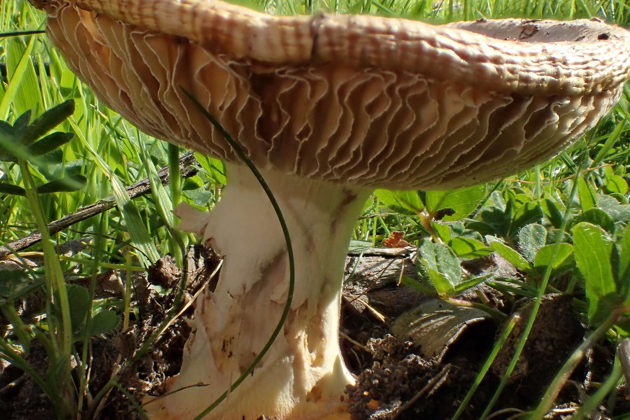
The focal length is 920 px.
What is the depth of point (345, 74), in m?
0.13
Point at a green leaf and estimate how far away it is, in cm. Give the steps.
Position in the image: (596, 269)
Edge pixels: (588, 223), (604, 318)
Span in the image = √((604 − 588)² + (318 − 223)²) = 96 px
Physical span ≈ 1.6 cm
Depth = focal length × physical span ÷ span in the image = 920 × 1.6 ÷ 96 = 15.3 cm
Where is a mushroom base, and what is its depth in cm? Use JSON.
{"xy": [258, 310], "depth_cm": 17.4}
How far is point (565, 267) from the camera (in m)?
0.18
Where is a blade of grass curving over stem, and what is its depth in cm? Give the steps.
Position in the image: (289, 260)
Edge pixels: (188, 92), (254, 368)
Span in the image = √((254 − 188)² + (368 − 92)²) = 284 px
Physical span ≈ 4.5 cm
Depth = focal length × physical span ÷ span in the image = 920 × 4.5 ÷ 284 = 14.6 cm
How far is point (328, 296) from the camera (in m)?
0.18
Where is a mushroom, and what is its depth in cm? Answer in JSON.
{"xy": [313, 150], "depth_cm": 14.8}
